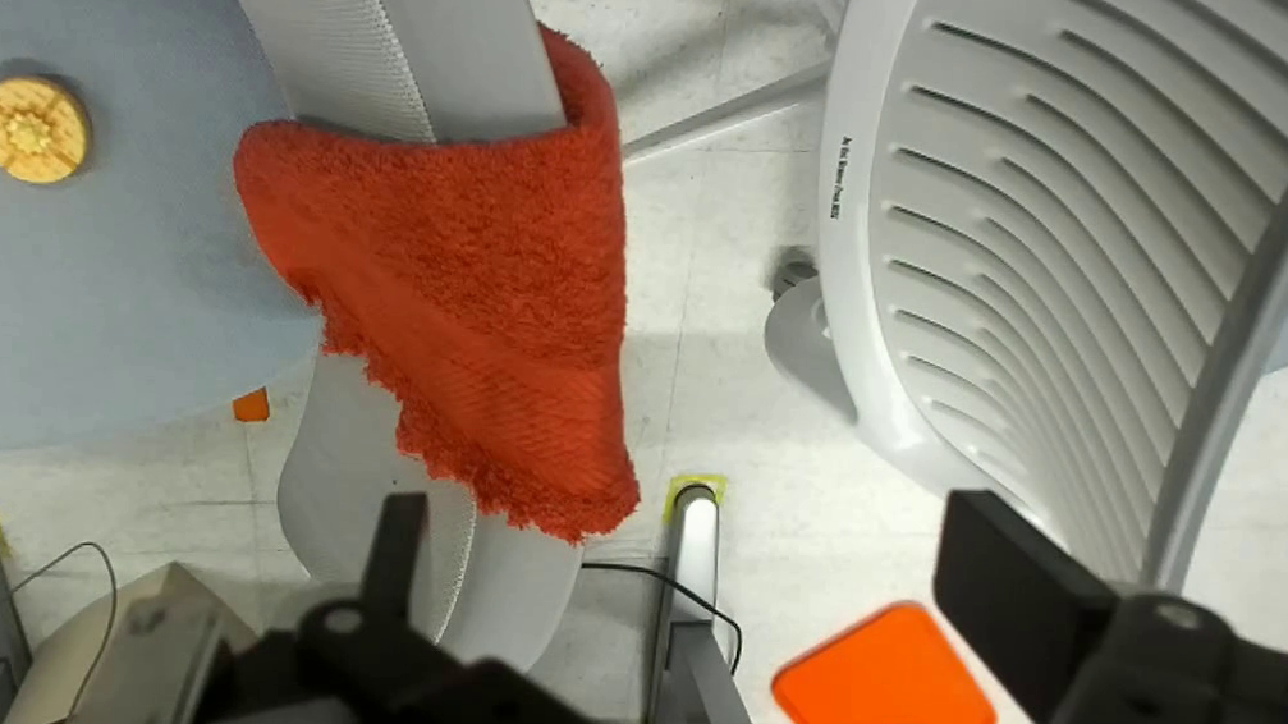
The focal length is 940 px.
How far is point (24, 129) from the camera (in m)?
0.65
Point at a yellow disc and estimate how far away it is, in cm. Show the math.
Position in the image: (31, 117)
Endpoints: (32, 78), (32, 182)
Size in the image = 182 − 78 = 104 px
Physical size ≈ 7.0 cm
Distance from the camera = focal length × physical size ÷ size in the image = 940 × 7.0 ÷ 104 = 63.3 cm
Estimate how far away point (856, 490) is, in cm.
148.0
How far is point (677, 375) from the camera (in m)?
1.35
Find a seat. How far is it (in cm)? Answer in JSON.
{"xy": [406, 53], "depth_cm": 28.7}
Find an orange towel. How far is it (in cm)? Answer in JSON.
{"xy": [447, 241], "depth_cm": 30.0}
